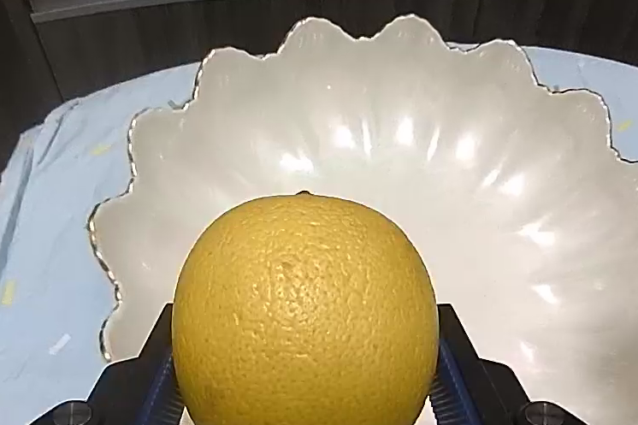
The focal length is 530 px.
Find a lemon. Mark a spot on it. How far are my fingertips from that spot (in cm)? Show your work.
Where the fingertips would meet: at (307, 318), depth ≈ 13.1 cm
Lemon: at (305, 303), depth ≈ 8.2 cm
Forward = object depth − fingertip depth = 8.2 − 13.1 = -4.9 cm
Right of the fingertips ≈ 0.0 cm
Down from the fingertips ≈ -1.5 cm
Distance = √(forward² + right² + down²) = √((-4.9)² + 0.0² + (-1.5)²) = 5.1 cm
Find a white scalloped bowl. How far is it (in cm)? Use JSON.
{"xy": [534, 227], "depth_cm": 28.8}
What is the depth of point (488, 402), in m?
0.077
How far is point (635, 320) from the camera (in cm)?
21.3
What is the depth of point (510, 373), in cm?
8.5
